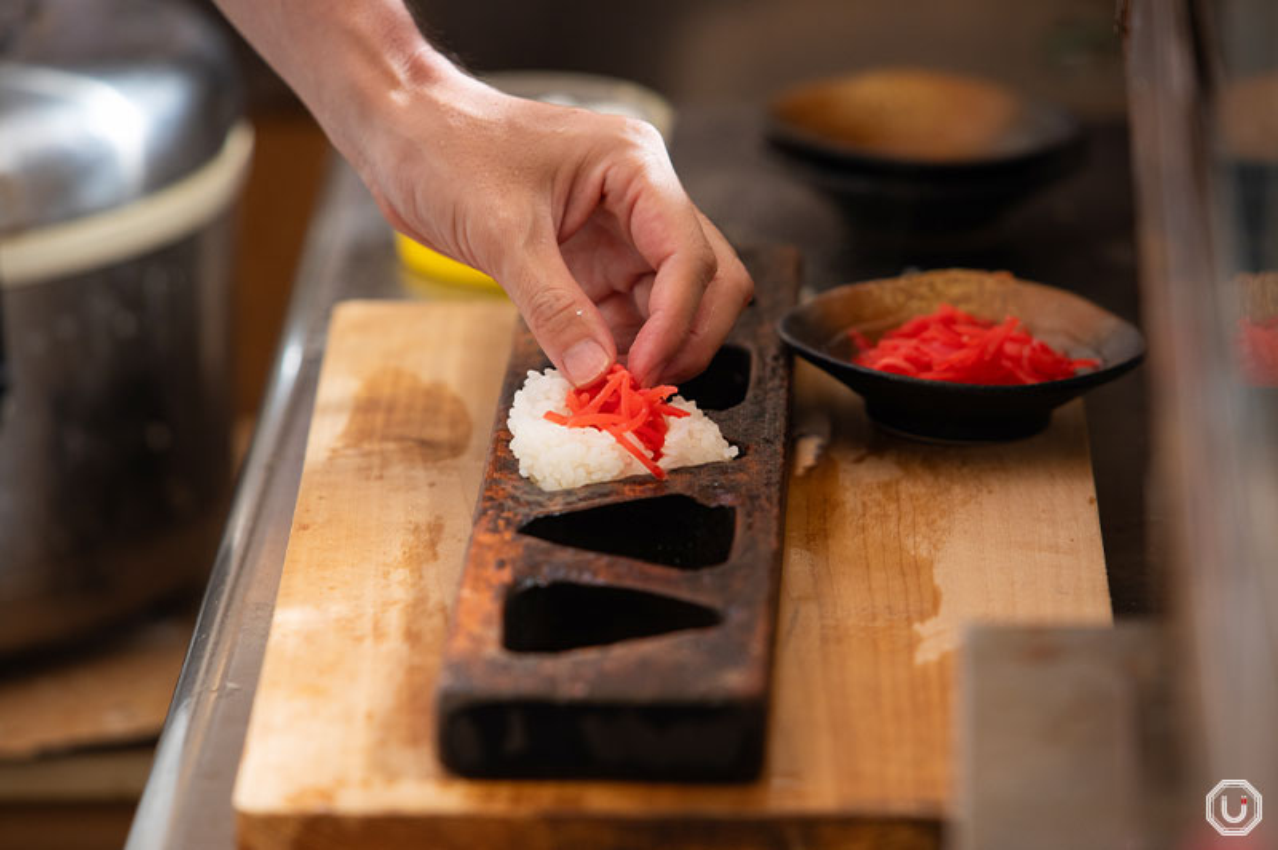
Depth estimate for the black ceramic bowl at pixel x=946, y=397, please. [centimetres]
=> 72.3
